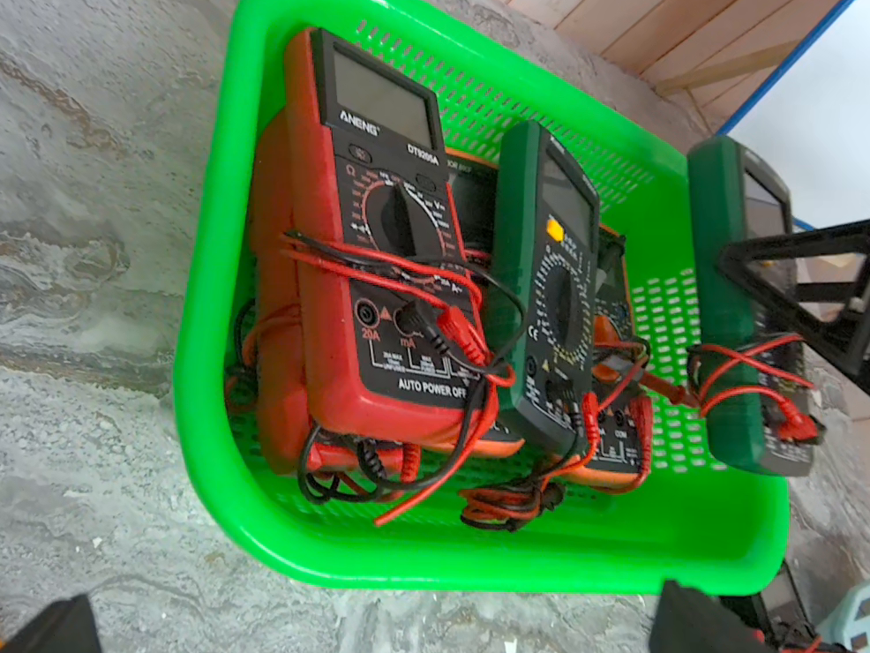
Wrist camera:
delta to the red multimeter at column 369, row 198 (gripper frame) (mm) = left by 2; up by 3; forward by 176
jaw tip to the green basket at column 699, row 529 distance (mm) = 342
